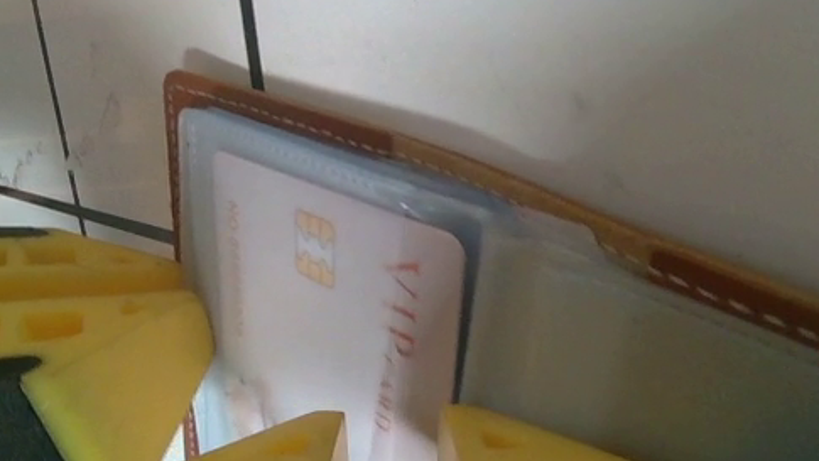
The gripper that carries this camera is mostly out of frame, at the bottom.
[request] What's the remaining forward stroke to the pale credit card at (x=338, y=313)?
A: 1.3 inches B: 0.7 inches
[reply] B
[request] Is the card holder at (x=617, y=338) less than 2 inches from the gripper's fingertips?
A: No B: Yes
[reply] B
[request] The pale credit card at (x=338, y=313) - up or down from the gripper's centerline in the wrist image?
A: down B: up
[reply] B
